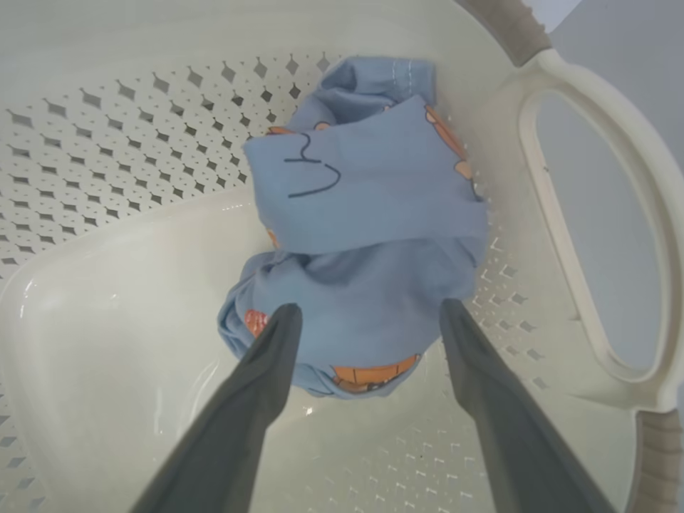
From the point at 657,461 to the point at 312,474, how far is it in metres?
0.179

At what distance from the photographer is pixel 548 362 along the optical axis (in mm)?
125

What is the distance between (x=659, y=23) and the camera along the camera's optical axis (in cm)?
25.6

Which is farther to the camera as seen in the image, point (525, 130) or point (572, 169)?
point (572, 169)

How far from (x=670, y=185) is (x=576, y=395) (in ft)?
0.263

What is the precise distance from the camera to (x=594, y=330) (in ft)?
0.349

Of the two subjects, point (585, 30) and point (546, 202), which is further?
point (585, 30)

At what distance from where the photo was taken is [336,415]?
0.221 m

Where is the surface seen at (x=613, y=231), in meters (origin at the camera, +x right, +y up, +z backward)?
(0.200, 0.018, -0.232)

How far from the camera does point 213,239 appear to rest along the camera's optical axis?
226 mm

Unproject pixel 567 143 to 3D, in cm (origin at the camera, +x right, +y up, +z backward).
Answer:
(16.9, 8.5, -23.9)

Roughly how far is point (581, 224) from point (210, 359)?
0.879 ft

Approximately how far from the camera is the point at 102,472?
8.38 inches

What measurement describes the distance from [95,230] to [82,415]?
0.113 metres

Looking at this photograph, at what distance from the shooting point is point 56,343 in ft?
0.712

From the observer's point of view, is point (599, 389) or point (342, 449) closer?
point (599, 389)

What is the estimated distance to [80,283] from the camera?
212 mm
